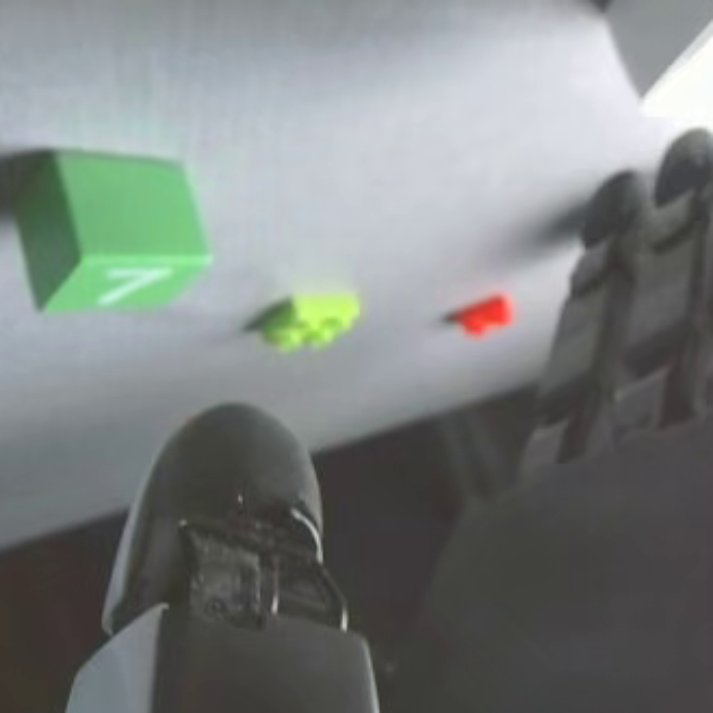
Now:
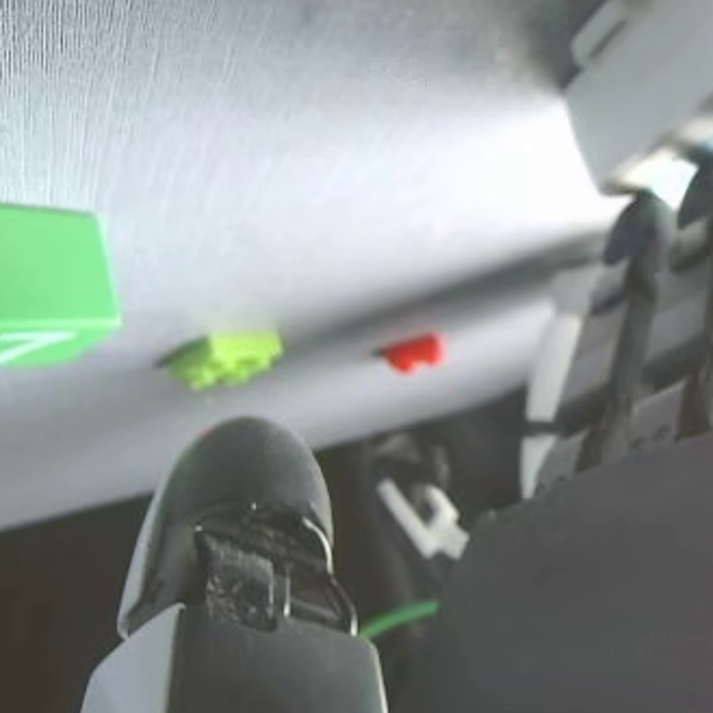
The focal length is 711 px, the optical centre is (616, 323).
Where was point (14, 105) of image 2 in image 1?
[104, 47]
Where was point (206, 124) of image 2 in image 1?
[274, 62]
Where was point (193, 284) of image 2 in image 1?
[275, 240]
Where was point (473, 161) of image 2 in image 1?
[523, 95]
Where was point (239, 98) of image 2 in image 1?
[301, 32]
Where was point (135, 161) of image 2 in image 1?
[213, 105]
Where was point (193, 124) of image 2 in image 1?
[263, 62]
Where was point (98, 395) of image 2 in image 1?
[198, 363]
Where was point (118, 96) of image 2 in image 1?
[193, 34]
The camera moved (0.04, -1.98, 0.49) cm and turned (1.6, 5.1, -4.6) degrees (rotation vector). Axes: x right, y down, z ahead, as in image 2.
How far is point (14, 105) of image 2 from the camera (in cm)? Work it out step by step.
In image 1: (104, 47)
Lens distortion: too large to triangulate
Depth by eye ~ 12.9 cm
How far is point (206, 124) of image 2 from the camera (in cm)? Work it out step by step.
In image 1: (274, 62)
Lens distortion: small
Corrected for the turn = (274, 62) rotated by (-1.6, -5.1, 4.6) degrees = (219, 43)
Parallax in y = 43 - 124 = -81 px
Pixels from centre = 43 - 323 = -280 px
Depth = (focal length * move down - pixels from centre * move ahead) / parallax = (711 * (-1.98) - (-280) * 0.49) / (-81) = (-1407.78 - (-137.2)) / (-81) = -1270.58 / (-81) = 15.7 cm
